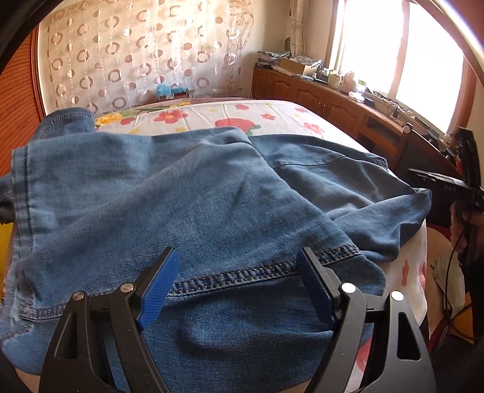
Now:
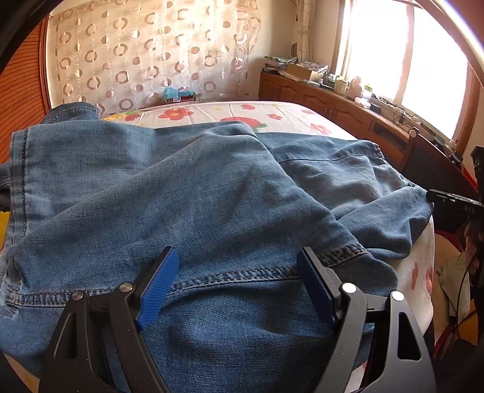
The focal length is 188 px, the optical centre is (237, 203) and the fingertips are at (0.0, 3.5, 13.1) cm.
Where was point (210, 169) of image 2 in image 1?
[207, 177]
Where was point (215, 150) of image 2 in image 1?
[212, 159]
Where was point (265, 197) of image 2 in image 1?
[261, 200]
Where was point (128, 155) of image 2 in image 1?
[128, 165]
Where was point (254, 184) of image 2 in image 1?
[250, 189]
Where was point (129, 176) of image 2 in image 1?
[131, 187]
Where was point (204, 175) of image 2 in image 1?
[202, 183]
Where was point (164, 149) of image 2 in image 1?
[162, 157]
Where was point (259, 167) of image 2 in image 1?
[254, 172]
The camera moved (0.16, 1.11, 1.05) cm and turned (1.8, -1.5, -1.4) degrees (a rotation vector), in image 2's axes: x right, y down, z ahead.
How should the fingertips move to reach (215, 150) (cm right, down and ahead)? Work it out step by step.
Same point in image 1: (212, 159)
Lens distortion: small
Without the rotation = (212, 159) rotated by (-1.8, 1.5, 1.4) degrees = (218, 165)
Disparity in y = 165 - 150 = 15 px
Pixels from centre = 165 - 203 = -38 px
Depth = (focal length · move down - pixels from centre · move ahead) / disparity = (188 · 1.11 - (-38) · 1.05) / 15 = (208.68 - (-39.9)) / 15 = 248.58 / 15 = 16.6 cm
Right of the camera ≈ -2.1 cm
Down from the camera ≈ -4.8 cm
Offset = (right, down, depth) - fingertips = (-2.1, -4.8, 16.6) - (0.0, 3.5, 13.1) = (-2.1, -8.3, 3.5) cm
Between the fingers? no
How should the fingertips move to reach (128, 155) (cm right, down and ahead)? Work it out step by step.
Same point in image 1: (128, 165)
Lens distortion: too large to triangulate
Depth ≈ 15.1 cm
Right of the camera ≈ -10.3 cm
Down from the camera ≈ -4.5 cm
Offset = (right, down, depth) - fingertips = (-10.3, -4.5, 15.1) - (0.0, 3.5, 13.1) = (-10.3, -8.0, 2.0) cm
Between the fingers? no
